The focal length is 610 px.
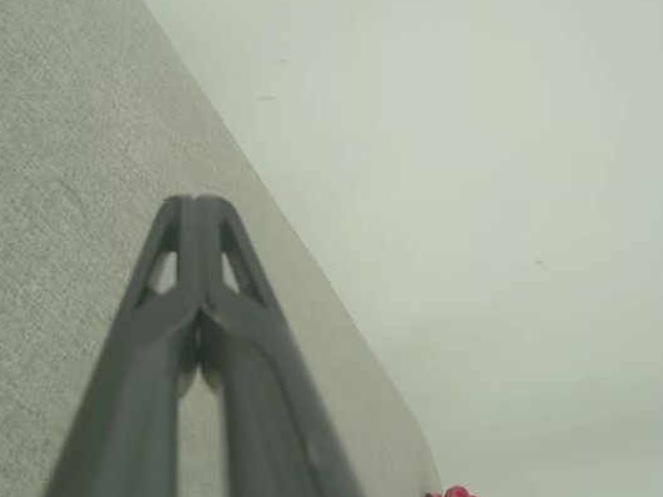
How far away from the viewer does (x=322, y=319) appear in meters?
0.521

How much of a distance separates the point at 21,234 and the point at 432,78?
56.6cm

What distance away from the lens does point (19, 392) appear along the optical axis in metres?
0.174

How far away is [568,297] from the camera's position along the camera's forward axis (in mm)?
928

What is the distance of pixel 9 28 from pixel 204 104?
22.2 centimetres

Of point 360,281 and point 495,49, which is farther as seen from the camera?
point 360,281

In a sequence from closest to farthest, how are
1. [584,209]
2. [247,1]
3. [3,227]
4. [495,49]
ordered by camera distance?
1. [3,227]
2. [247,1]
3. [495,49]
4. [584,209]

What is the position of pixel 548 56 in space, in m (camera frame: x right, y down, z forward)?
(0.223, -0.202, 0.686)

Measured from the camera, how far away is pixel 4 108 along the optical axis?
202mm

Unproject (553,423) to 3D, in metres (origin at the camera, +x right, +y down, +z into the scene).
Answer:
(0.353, 0.285, 1.125)

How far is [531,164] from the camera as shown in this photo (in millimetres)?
774

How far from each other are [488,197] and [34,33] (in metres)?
0.647

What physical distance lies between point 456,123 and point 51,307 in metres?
0.600

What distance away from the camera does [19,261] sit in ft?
0.618

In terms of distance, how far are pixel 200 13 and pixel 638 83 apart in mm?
472

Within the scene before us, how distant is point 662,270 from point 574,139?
263mm

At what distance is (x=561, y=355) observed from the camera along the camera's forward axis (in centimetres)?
100.8

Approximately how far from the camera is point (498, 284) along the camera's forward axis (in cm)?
90.0

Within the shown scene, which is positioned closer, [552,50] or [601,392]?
[552,50]

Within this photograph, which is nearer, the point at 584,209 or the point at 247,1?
the point at 247,1

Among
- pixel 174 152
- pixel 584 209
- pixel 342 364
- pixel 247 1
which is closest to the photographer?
pixel 174 152

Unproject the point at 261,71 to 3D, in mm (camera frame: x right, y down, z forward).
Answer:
(-73, -193, 650)

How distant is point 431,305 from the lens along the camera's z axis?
0.916 metres
